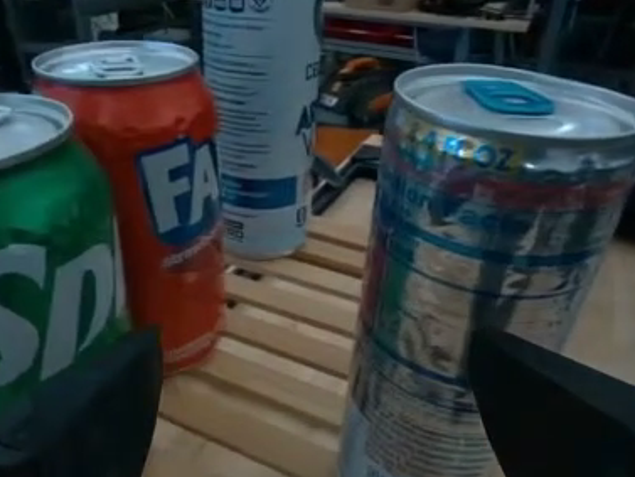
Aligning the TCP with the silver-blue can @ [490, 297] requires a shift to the right.
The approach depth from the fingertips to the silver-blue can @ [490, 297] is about 7 mm.
